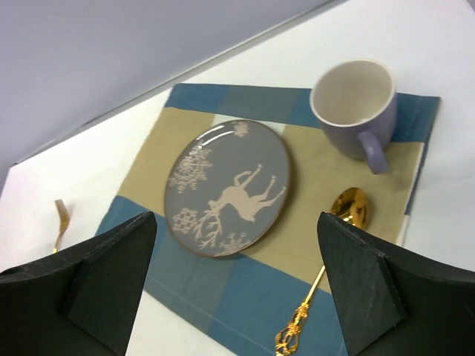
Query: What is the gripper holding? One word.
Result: Nothing
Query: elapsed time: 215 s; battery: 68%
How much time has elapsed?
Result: 215 seconds
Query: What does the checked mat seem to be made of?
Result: It seems to be made of fabric.
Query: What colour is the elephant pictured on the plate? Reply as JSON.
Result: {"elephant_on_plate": false, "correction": "the animal is a deer", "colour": "cream"}
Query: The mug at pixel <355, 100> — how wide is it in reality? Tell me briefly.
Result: For the mug at pixel <355, 100>, the width is 87 millimeters.
